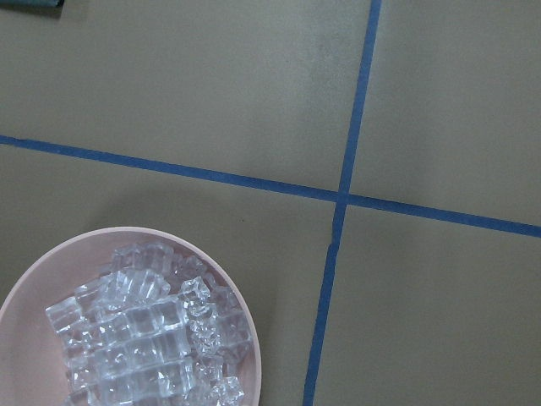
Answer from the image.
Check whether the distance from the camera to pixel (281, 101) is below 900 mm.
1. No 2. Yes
2
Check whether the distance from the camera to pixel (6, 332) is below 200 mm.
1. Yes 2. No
2
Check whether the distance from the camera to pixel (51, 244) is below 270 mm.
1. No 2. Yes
1
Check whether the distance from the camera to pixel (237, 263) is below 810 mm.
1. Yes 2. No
1
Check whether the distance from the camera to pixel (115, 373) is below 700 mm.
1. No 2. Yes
2
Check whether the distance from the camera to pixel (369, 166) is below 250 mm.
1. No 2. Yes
1
